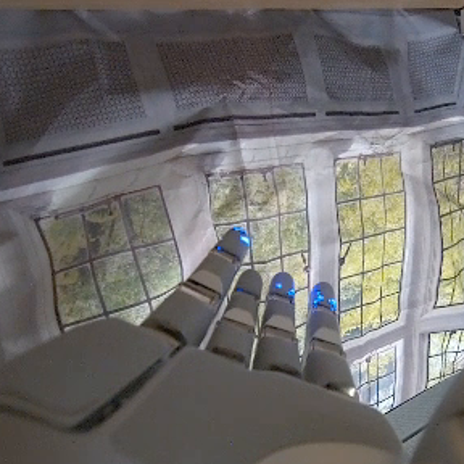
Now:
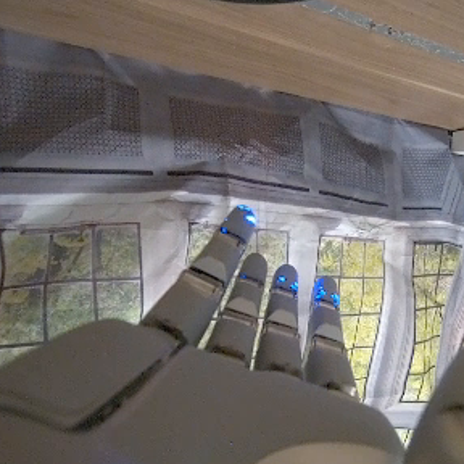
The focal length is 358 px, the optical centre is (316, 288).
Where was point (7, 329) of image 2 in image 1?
[70, 308]
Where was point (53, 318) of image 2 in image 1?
[106, 290]
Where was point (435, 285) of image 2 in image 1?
[457, 187]
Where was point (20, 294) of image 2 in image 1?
[71, 275]
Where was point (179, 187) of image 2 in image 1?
[188, 140]
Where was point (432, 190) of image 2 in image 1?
[444, 85]
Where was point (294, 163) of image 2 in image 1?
[295, 88]
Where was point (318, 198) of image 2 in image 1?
[326, 121]
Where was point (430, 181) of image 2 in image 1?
[441, 74]
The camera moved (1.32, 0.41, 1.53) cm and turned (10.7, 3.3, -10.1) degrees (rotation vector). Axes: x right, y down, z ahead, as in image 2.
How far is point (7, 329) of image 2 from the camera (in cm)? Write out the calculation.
Same point in image 1: (70, 308)
Lens distortion: small
With the camera's turn undone = (70, 308) rotated by (-10.7, -3.3, 10.1) degrees = (28, 330)
Disparity in x = 28 - 7 = 21 px
Pixels from centre = 28 - 316 = -288 px
Depth = (focal length × move right - pixels from centre × move ahead) / disparity = (358 × 1.32 - (-288) × 1.53) / 21 = (472.56 - (-440.64)) / 21 = 913.2 / 21 = 43.5 cm
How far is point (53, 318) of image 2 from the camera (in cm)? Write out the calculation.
Same point in image 1: (106, 290)
Lens distortion: small
With the camera's turn undone = (106, 290) rotated by (-10.7, -3.3, 10.1) degrees = (72, 318)
Disparity in x = 72 - 53 = 19 px
Pixels from centre = 72 - 316 = -244 px
Depth = (focal length × move right - pixels from centre × move ahead) / disparity = (358 × 1.32 - (-244) × 1.53) / 19 = (472.56 - (-373.32)) / 19 = 845.88 / 19 = 44.5 cm
